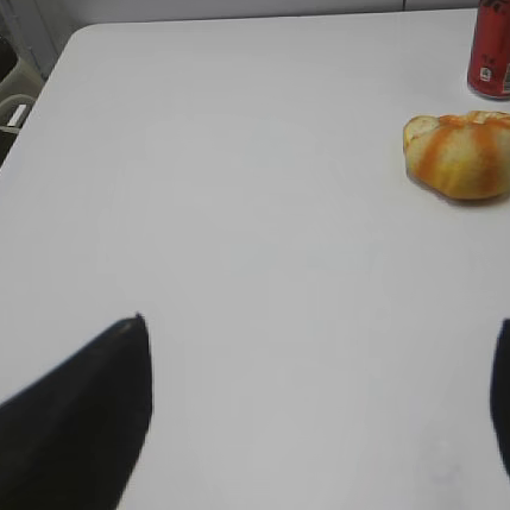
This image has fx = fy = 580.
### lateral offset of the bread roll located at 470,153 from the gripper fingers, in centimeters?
11.8 cm right.

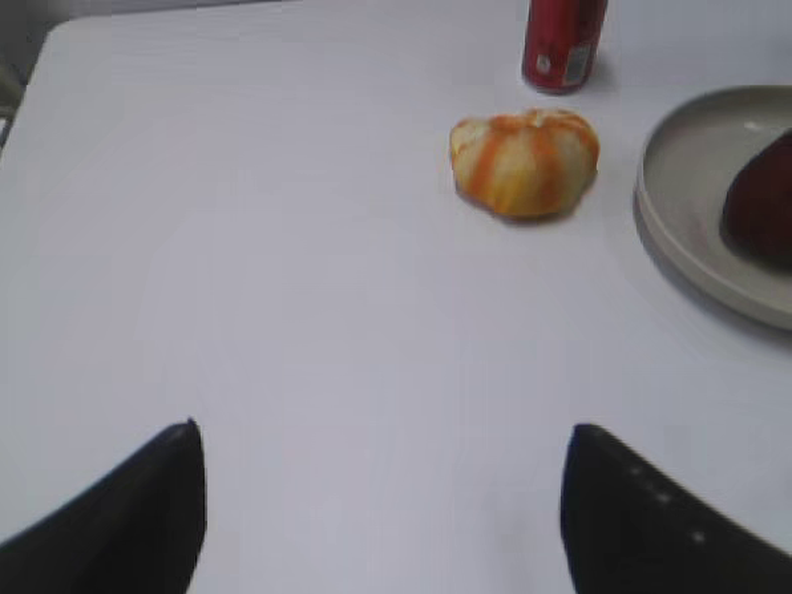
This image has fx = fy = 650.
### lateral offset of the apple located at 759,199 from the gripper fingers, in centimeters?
22.4 cm right.

